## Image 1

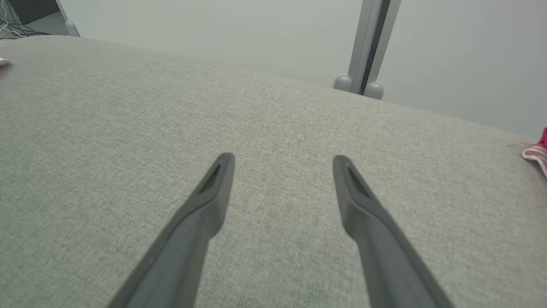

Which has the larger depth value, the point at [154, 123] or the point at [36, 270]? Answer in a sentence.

Comparing the point at [36, 270] and the point at [154, 123], the more distant object is the point at [154, 123].

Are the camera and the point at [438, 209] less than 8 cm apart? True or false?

false

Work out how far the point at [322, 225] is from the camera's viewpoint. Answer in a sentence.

The depth of the point at [322, 225] is 15.5 cm.

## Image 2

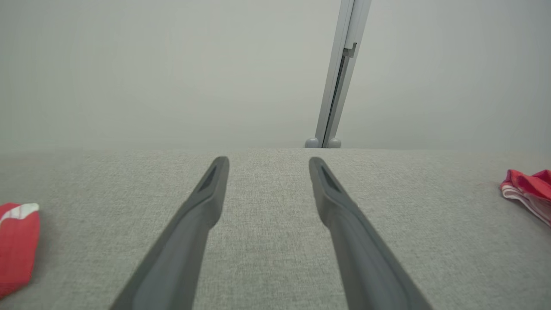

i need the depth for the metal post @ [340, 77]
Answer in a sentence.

Along the camera's viewing axis, the metal post @ [340, 77] is 56.6 cm out.

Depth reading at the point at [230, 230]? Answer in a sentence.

Along the camera's viewing axis, the point at [230, 230] is 17.3 cm out.

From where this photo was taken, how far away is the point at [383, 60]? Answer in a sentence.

The estimated depth of the point at [383, 60] from the camera is 54.0 cm.

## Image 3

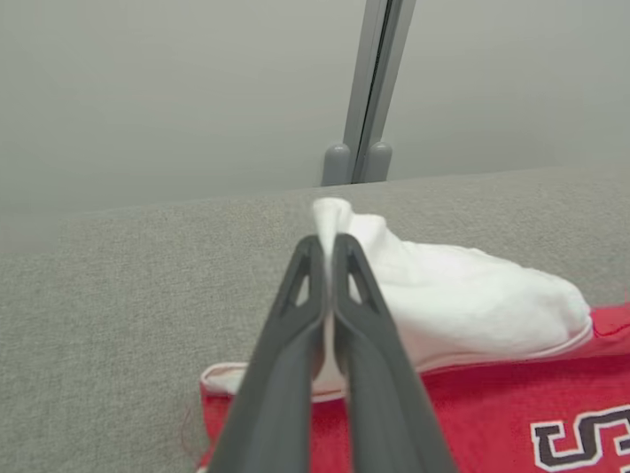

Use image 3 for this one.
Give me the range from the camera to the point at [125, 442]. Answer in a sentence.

The point at [125, 442] lies at roughly 19.2 cm from the camera.

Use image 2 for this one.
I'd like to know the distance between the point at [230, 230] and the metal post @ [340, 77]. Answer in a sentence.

The point at [230, 230] and the metal post @ [340, 77] are 51.7 cm apart.

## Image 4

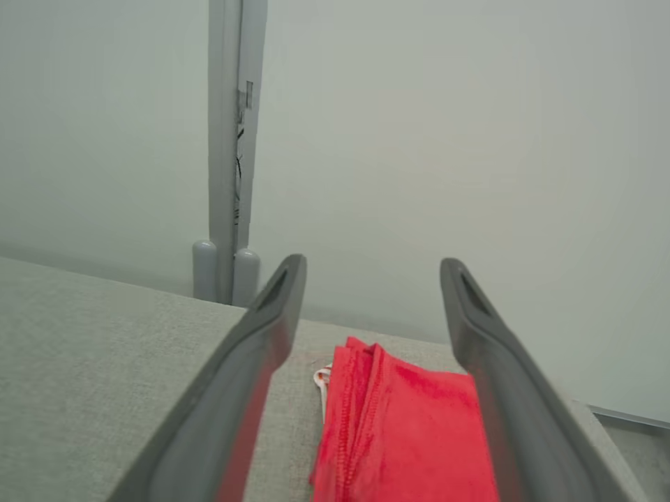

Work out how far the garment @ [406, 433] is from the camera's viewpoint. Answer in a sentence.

Judging by eye, the garment @ [406, 433] is 20.7 cm from the camera.

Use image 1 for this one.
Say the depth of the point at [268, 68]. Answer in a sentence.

The image puts the point at [268, 68] at a depth of 63.4 cm.

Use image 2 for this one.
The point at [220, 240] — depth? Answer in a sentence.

The distance between the camera and the point at [220, 240] comes out to 16.4 cm.

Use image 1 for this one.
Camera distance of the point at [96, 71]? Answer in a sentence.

From the lens, the point at [96, 71] is about 31.5 cm away.

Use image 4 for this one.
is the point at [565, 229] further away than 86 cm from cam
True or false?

false

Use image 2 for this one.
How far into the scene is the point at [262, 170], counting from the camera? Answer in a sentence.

The estimated depth of the point at [262, 170] from the camera is 25.9 cm.

